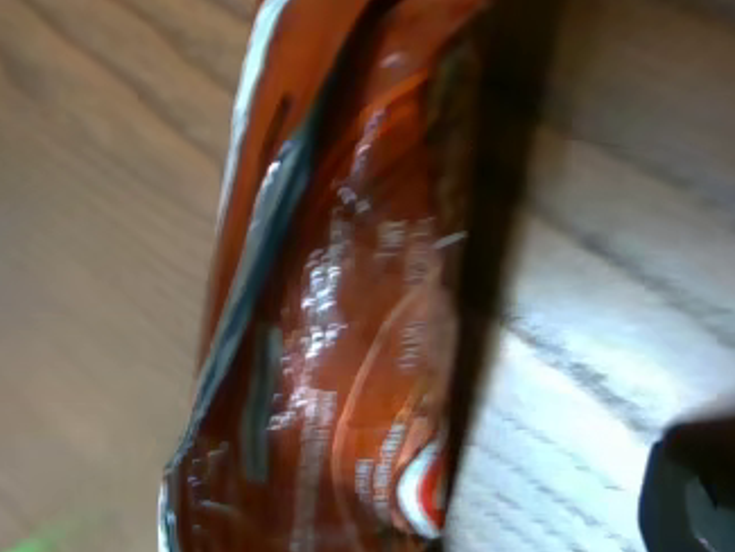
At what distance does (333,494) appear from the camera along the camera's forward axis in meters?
0.109

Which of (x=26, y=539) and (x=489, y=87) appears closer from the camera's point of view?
(x=489, y=87)

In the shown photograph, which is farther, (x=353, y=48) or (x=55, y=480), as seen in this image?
(x=55, y=480)

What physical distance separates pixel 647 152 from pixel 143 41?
0.303ft

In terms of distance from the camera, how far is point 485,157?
10.0 centimetres

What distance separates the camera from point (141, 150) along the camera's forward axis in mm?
146

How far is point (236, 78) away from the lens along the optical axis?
12.2 cm

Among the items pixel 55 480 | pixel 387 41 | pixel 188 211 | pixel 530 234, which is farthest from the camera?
pixel 55 480

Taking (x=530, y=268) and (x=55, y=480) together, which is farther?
(x=55, y=480)

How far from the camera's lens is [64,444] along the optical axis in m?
0.224

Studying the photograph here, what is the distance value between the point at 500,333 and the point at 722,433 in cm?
3.0

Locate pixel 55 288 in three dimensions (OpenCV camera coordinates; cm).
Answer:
(-8.5, 0.3, 19.2)

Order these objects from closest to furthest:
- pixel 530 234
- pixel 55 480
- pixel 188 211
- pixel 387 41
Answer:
pixel 387 41 → pixel 530 234 → pixel 188 211 → pixel 55 480

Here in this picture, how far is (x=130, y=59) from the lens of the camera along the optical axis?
13.8 cm

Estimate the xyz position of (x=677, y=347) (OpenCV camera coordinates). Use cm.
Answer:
(3.7, 0.8, 9.4)

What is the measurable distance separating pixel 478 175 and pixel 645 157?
0.071ft

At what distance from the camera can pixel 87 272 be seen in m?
0.177

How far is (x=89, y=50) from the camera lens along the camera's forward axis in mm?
145

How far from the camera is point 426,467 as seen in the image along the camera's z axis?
112 millimetres

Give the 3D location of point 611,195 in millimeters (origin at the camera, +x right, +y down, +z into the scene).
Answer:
(29, -10, 92)

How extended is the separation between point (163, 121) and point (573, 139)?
0.263 ft

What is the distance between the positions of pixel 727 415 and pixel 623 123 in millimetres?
37
